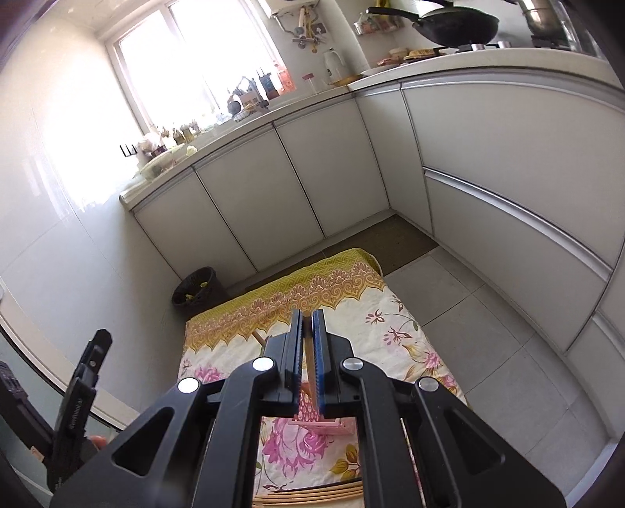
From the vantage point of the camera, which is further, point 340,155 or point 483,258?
point 340,155

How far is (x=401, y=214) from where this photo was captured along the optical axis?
1.21m

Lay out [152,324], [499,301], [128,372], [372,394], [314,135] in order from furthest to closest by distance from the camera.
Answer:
1. [314,135]
2. [152,324]
3. [499,301]
4. [128,372]
5. [372,394]

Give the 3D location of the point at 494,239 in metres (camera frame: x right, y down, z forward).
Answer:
(0.553, -0.057, 0.559)

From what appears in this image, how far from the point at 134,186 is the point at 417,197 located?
141.0 cm

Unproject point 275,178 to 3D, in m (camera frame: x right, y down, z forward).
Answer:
(-0.150, -0.367, 1.058)

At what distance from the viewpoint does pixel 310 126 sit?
970 millimetres

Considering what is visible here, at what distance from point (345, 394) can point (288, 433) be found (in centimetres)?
40.9

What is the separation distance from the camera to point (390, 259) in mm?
1084

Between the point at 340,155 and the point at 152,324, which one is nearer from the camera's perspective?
the point at 152,324

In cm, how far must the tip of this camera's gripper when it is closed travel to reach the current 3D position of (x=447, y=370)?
35.9

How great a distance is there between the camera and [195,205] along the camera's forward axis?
3.362ft

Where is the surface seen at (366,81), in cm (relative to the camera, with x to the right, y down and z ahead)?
(22.3, -68.1, 72.5)

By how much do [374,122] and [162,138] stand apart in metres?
1.35

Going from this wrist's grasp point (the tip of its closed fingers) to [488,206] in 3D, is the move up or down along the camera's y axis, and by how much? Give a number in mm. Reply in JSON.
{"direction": "up", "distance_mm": 182}

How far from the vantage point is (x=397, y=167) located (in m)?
0.95

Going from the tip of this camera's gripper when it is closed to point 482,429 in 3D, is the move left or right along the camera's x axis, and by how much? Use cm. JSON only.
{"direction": "right", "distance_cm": 4.9}

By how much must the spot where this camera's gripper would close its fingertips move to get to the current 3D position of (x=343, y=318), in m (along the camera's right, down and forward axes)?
(0.080, 0.100, 0.407)

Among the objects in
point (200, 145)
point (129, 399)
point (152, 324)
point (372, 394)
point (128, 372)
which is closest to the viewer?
point (372, 394)

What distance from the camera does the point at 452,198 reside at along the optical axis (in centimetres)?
68.6

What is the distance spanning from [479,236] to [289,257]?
0.93 m

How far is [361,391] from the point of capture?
65 millimetres

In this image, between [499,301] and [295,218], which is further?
[295,218]

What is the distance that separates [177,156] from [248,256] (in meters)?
0.72

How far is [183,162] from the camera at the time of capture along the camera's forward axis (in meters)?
0.91

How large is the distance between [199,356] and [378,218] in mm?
1116

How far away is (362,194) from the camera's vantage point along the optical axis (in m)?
1.20
